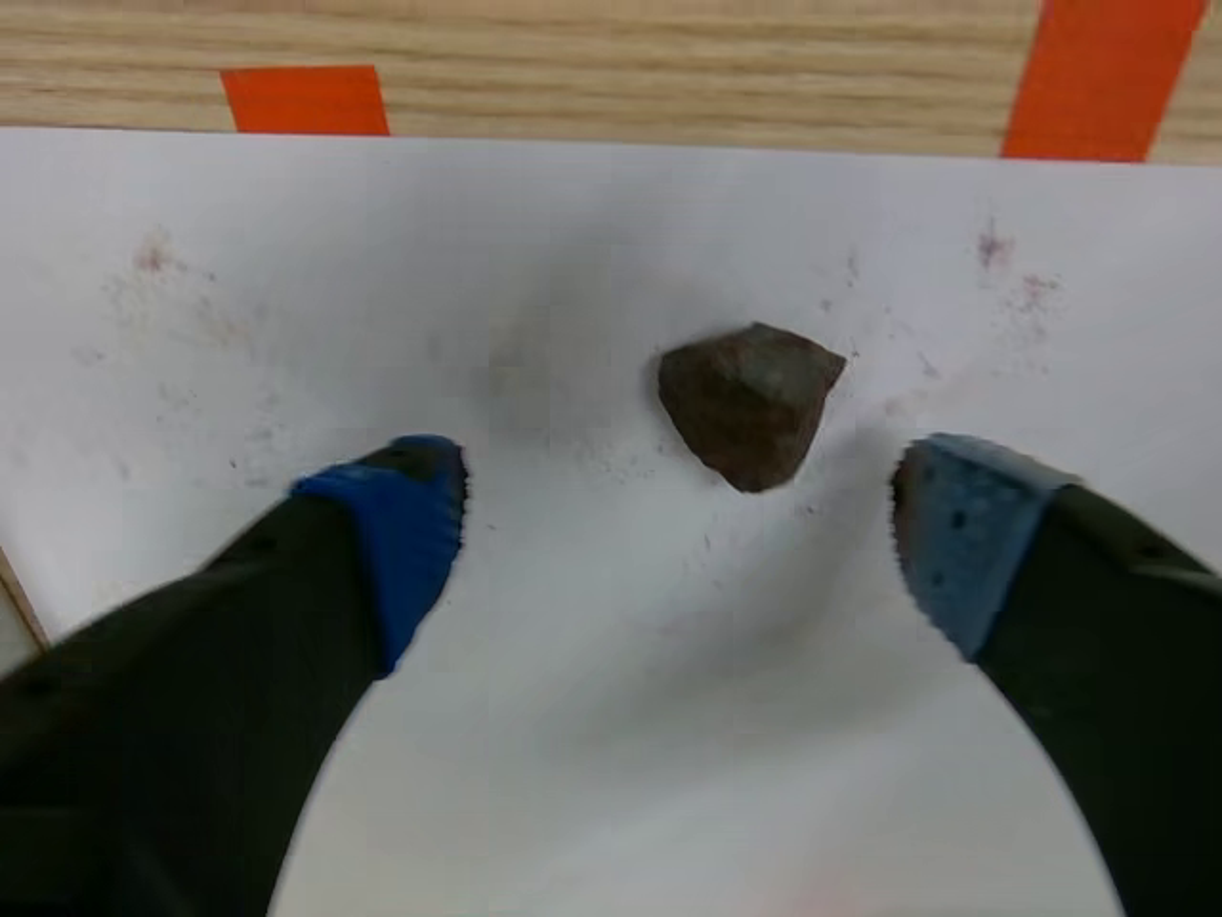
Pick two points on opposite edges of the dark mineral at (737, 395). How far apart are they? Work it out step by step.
Physical size ~ 2.3 cm
Edge pixels: (707, 466), (768, 326)
Size in pixels = sqrt((768 - 707)**2 + (466 - 326)**2) = 153 px
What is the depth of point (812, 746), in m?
0.165
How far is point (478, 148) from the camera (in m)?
0.099
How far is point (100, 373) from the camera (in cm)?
11.6
